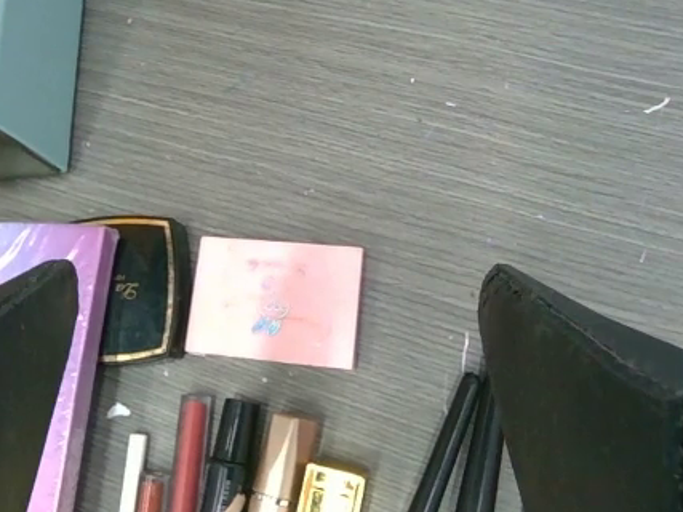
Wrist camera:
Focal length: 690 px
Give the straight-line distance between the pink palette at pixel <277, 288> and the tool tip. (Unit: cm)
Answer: Approximately 14.9 centimetres.
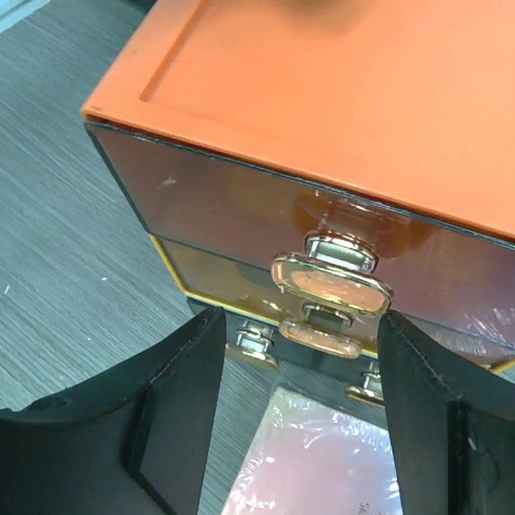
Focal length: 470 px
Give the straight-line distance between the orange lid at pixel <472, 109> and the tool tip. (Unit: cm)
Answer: Approximately 8.3 centimetres.
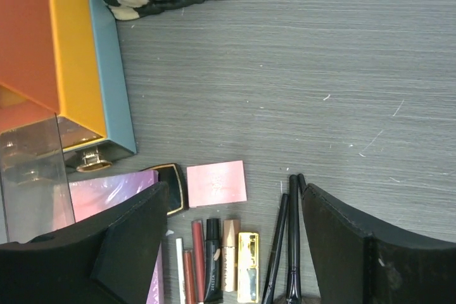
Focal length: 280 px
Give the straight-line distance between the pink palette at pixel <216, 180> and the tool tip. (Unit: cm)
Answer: Approximately 19.8 centimetres.
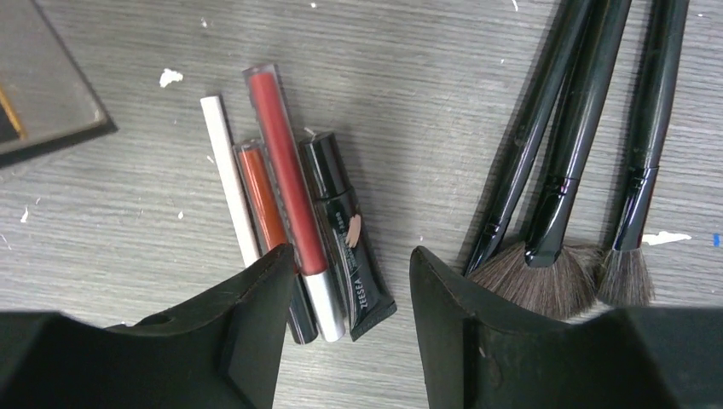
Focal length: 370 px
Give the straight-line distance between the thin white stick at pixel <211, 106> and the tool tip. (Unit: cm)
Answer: Approximately 8.4 centimetres.
